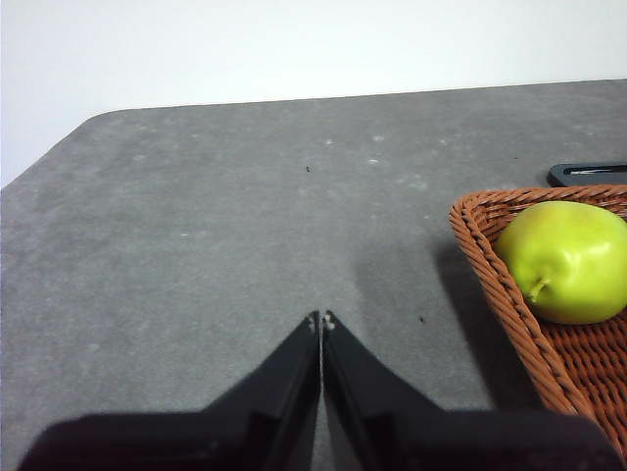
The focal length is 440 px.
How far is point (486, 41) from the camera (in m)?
0.70
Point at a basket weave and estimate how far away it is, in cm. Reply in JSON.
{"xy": [575, 363], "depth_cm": 24.7}
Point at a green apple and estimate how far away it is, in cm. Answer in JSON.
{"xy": [562, 249], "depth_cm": 23.2}
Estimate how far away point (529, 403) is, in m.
0.24
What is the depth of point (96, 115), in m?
0.72
